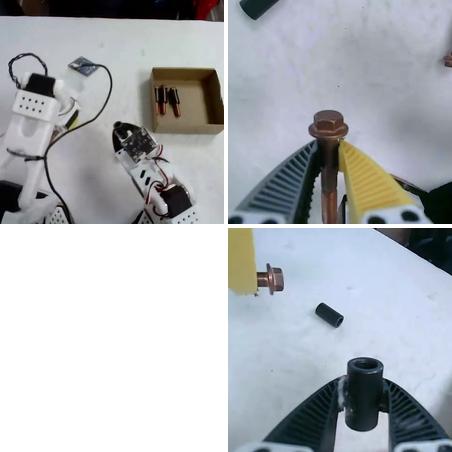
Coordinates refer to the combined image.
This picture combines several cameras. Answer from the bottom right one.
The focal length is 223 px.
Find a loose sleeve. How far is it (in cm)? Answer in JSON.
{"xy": [330, 314], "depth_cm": 28.4}
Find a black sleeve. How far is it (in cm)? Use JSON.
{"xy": [364, 394], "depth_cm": 12.0}
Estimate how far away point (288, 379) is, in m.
0.231
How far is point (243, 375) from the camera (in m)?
0.221
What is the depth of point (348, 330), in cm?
29.4
